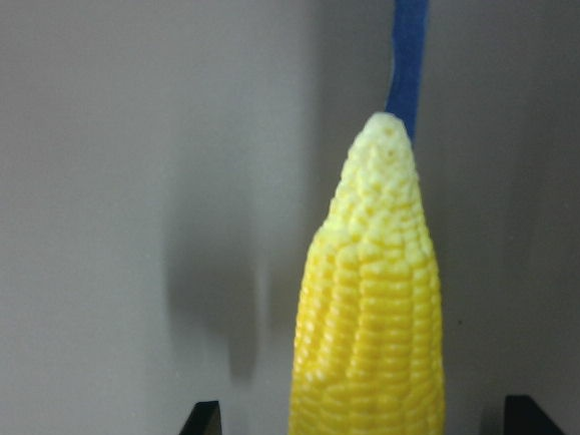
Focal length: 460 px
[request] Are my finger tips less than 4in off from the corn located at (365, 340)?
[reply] yep
